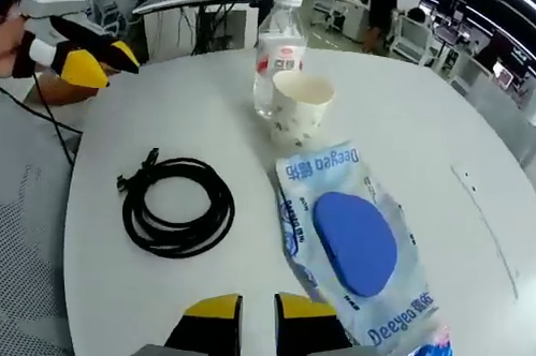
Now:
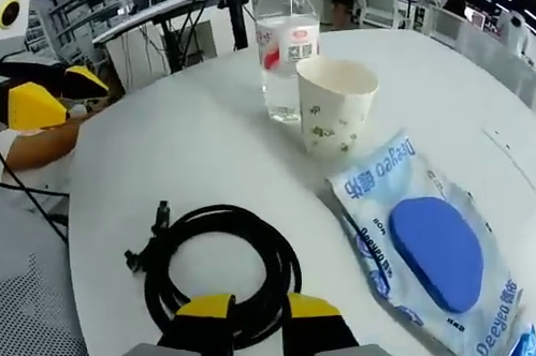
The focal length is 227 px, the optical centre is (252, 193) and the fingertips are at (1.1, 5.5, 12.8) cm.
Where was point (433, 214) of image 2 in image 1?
[357, 211]
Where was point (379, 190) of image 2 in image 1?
[314, 179]
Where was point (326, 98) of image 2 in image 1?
[287, 101]
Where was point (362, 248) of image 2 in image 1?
[284, 214]
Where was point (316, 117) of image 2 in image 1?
[278, 115]
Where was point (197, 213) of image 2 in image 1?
[175, 161]
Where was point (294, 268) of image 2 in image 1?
[230, 212]
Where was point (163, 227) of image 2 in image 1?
[150, 164]
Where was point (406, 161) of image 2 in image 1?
[347, 165]
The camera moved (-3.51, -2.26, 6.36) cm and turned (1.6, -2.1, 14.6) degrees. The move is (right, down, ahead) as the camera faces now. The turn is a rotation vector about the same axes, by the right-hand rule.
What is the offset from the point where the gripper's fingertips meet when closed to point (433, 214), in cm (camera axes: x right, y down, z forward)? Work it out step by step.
In image 1: (357, 211)
Lens distortion: too large to triangulate
Depth by eye ≈ 13.9 cm
Right of the camera ≈ 14.6 cm
Down from the camera ≈ 1.8 cm
Offset = (right, down, depth) − fingertips = (14.6, 1.8, 13.9) − (1.1, 5.5, 12.8) = (13.5, -3.7, 1.1) cm
Would the fingertips close on that exact spot? no
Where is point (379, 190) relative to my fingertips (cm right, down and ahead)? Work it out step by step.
In image 1: (314, 179)
Lens distortion: too large to triangulate
Depth by eye ≈ 16.3 cm
Right of the camera ≈ 10.3 cm
Down from the camera ≈ -0.2 cm
Offset = (right, down, depth) − fingertips = (10.3, -0.2, 16.3) − (1.1, 5.5, 12.8) = (9.2, -5.7, 3.5) cm
Would the fingertips close on that exact spot? no
